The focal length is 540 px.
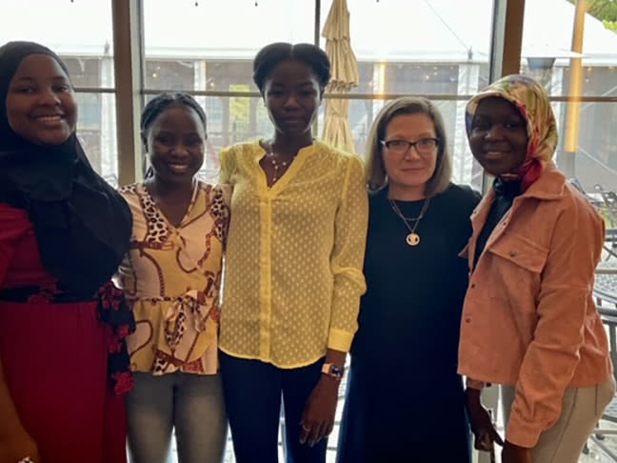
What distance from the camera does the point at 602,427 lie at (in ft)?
6.98

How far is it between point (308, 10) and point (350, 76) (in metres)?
0.29

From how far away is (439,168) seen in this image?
1.47m

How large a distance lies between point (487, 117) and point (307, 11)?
968 millimetres

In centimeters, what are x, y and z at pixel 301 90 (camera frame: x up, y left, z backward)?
(36, 2, -140)

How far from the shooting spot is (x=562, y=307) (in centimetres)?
117

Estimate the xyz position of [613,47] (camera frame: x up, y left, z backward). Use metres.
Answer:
(0.67, -1.11, -2.00)

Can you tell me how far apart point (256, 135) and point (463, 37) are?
855 millimetres

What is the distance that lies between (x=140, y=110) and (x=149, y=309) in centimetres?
85

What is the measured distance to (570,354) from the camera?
1170 mm

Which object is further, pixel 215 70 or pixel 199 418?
pixel 215 70

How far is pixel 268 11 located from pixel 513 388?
61.0 inches

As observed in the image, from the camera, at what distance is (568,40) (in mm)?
1985

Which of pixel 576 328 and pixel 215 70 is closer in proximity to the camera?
pixel 576 328

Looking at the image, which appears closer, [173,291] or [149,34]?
[173,291]

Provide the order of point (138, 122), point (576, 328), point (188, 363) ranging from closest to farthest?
point (576, 328), point (188, 363), point (138, 122)

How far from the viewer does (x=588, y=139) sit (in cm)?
204

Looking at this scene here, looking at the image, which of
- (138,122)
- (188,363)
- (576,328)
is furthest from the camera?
(138,122)

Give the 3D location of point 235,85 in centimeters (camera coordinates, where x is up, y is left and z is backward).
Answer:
(54, 27, -202)

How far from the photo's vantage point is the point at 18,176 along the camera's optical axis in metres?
1.12

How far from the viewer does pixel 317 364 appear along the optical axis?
1425 millimetres

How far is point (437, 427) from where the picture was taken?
146cm

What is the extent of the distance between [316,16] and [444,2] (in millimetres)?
501
